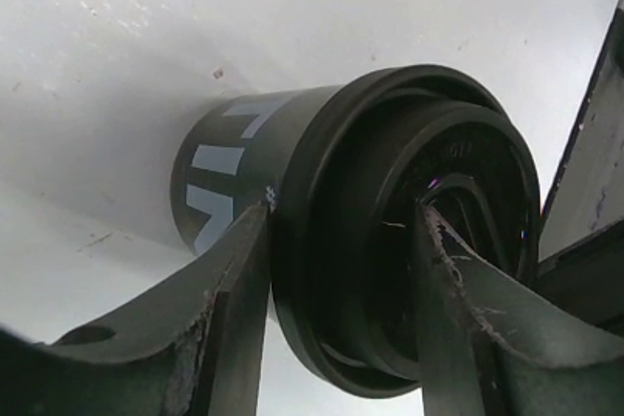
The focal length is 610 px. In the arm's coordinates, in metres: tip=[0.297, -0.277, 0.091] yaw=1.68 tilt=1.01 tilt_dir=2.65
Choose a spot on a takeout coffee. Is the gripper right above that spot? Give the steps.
Takeout coffee: pixel (311, 160)
Spot straight below the gripper: (339, 221)
Offset right in the image ~ -0.015 m
Offset up in the image ~ 0.017 m
Image right, in the arm's axes = (cos(yaw), sin(yaw)) = (cos(1.68), sin(1.68)) = (-0.109, 0.994)
Image up, in the arm's axes = (-sin(yaw), cos(yaw)) = (-0.994, -0.109)
Move = offset right * image right + offset up * image up = -0.015 * (-0.109, 0.994) + 0.017 * (-0.994, -0.109) = (-0.015, -0.017) m
New position = tip + move = (0.297, -0.277) + (-0.015, -0.017) = (0.282, -0.294) m
Distance to move = sqrt((-0.015)**2 + (-0.017)**2) = 0.023 m
Lined up (within 0.02 m)? 0.023 >= 0.02, so no
